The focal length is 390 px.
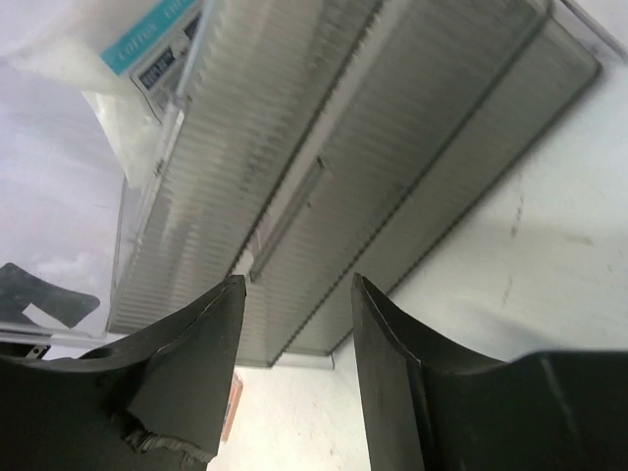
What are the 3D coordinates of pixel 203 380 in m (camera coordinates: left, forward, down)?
(0.027, 0.094, 0.034)

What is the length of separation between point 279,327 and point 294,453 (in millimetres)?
131

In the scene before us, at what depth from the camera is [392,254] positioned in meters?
0.23

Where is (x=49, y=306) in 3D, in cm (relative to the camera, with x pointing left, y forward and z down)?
(31.0, 44.5, 7.6)

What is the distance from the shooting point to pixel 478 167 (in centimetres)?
19.2

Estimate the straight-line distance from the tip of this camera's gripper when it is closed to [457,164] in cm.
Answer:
10.1

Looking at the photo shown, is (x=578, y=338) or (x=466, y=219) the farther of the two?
(x=466, y=219)

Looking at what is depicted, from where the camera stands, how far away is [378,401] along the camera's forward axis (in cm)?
9.0

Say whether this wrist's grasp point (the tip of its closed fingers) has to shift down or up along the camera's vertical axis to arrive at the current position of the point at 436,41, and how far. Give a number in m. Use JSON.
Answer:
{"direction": "up", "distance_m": 0.091}

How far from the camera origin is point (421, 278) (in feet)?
0.78

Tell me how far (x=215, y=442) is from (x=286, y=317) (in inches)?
5.41

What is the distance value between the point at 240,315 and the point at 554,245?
0.14 metres

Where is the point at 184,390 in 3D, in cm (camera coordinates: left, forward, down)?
(2.8, 8.2, 3.2)

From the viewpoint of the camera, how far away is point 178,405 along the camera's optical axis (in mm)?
77

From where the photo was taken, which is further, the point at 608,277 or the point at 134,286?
the point at 134,286

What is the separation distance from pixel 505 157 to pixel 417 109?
6.3cm

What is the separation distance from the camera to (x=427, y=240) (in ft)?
0.73

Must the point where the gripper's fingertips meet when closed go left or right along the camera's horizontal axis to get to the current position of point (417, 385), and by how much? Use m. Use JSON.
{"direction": "right", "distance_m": 0.022}

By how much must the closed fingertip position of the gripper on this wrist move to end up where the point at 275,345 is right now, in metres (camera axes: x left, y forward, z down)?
(0.021, 0.116, 0.056)

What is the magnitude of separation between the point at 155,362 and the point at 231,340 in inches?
2.26

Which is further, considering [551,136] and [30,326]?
[30,326]

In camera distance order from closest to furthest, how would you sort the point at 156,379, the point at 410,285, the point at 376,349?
the point at 156,379, the point at 376,349, the point at 410,285

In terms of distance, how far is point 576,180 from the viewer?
171 mm

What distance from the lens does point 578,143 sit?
174mm

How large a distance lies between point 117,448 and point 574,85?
0.686 ft

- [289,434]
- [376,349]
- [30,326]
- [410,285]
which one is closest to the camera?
[376,349]

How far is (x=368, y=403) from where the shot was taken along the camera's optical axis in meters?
0.11
